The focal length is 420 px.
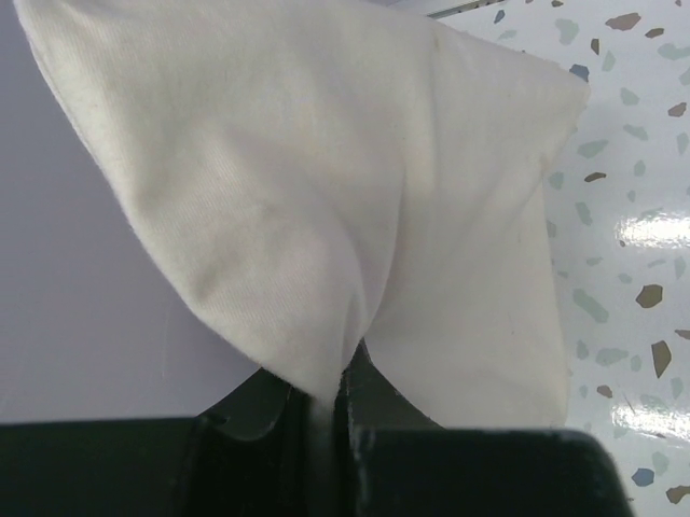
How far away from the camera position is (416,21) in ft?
0.559

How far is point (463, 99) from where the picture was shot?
0.619 ft

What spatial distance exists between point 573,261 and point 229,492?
0.331m

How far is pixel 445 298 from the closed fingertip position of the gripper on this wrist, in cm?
7.8

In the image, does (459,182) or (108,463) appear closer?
(108,463)

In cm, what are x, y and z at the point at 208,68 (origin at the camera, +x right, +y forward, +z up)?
(-4.1, 11.9, 5.6)

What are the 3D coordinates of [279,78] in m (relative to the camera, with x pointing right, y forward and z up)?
(-0.023, 0.132, 0.058)

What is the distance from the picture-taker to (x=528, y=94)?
0.207 meters

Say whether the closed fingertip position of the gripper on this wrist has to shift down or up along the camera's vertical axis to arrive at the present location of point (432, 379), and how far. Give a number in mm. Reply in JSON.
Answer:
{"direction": "down", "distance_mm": 32}

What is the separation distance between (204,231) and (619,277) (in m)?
0.313

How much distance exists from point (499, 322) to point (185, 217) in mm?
179

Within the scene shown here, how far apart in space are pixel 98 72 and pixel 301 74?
0.058 m

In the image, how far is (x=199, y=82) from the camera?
0.118m

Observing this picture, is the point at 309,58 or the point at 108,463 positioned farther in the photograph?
the point at 309,58

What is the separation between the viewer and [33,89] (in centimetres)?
28.9

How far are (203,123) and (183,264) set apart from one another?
0.042 metres

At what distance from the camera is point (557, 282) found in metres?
0.332

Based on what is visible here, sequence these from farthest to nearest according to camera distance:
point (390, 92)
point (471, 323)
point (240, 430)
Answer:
point (471, 323) → point (390, 92) → point (240, 430)

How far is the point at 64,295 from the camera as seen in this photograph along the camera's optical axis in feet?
1.018

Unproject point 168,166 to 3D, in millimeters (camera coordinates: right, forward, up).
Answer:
(-49, 111, 25)

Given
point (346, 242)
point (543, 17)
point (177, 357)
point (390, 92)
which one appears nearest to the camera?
point (346, 242)

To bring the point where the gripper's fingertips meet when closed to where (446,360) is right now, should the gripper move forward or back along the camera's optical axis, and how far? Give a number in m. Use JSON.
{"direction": "forward", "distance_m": 0.058}

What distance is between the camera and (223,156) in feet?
0.386

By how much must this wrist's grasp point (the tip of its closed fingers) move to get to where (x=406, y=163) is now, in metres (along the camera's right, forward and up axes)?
(0.030, 0.022, 0.064)

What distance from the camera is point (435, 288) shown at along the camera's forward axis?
0.199 metres

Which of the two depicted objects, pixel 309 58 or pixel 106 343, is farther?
pixel 106 343

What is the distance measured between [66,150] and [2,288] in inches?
4.22
